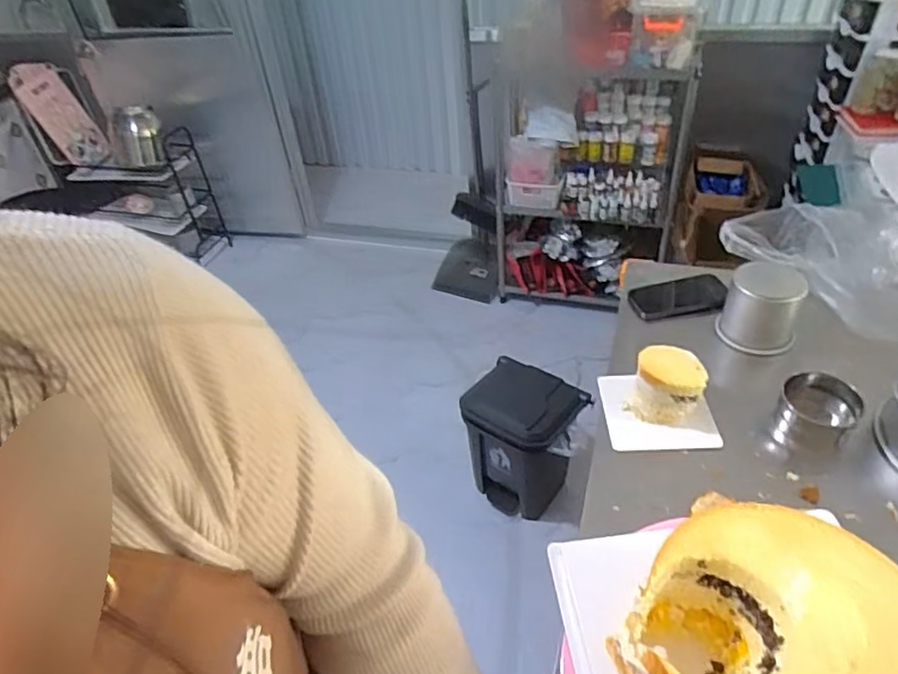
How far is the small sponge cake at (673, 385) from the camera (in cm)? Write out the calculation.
Endpoints: (677, 346), (662, 425)
Actual span: about 10.9 cm
Span in pixels = sqrt((677 - 662)^2 + (425 - 346)^2) = 80 px
Focal length: about 600 px
Depth = focal length * actual span / span in pixels = 600 * 10.9 / 80 = 81.8 cm
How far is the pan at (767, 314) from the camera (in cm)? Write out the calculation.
Endpoints: (777, 262), (748, 354)
Actual span: about 14.9 cm
Span in pixels = sqrt((777 - 748)^2 + (354 - 262)^2) = 96 px
Depth = focal length * actual span / span in pixels = 600 * 14.9 / 96 = 93.1 cm
